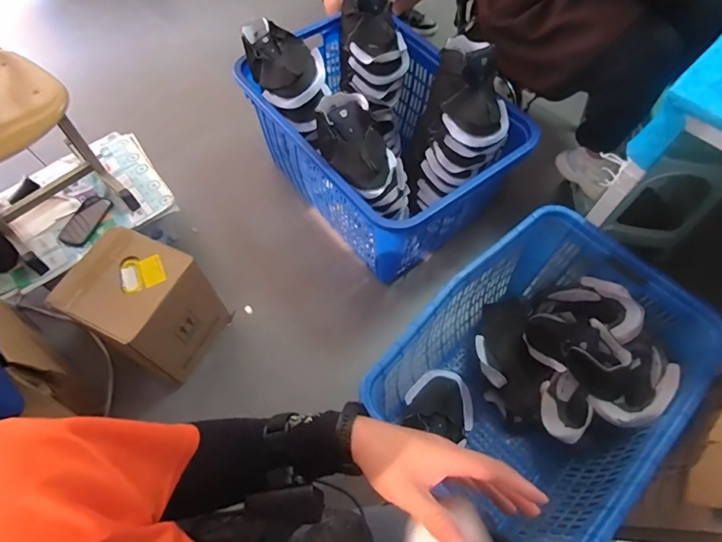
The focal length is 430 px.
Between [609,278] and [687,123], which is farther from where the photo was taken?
[609,278]

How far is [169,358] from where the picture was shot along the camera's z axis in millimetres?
1159

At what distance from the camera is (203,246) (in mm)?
1477

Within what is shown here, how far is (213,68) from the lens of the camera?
2.099 meters

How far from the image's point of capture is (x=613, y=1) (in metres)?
1.077

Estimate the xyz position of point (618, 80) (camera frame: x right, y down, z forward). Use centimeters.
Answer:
(72.2, -53.3, 121.9)

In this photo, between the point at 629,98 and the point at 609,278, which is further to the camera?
the point at 629,98

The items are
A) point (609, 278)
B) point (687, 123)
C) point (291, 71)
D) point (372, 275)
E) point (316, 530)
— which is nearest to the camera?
point (316, 530)

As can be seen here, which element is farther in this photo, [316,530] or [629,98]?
[629,98]

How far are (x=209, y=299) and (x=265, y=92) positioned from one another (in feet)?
2.106

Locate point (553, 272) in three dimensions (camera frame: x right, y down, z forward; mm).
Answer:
(560, 3, 1266)

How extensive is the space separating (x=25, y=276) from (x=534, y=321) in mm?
1394

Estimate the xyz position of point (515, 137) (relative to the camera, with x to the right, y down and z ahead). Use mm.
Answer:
(457, -393, 1281)

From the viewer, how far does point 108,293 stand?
1.018 m

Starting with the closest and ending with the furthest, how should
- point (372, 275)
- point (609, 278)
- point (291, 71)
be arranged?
point (609, 278)
point (291, 71)
point (372, 275)

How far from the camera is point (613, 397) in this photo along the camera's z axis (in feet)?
3.504

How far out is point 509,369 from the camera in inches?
48.83

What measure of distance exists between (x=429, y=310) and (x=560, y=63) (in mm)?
803

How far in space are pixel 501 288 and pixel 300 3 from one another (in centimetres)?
165.8

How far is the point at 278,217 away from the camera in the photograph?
1534mm

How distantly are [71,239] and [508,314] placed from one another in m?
1.290

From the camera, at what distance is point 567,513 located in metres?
0.956

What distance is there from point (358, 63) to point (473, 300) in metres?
0.881
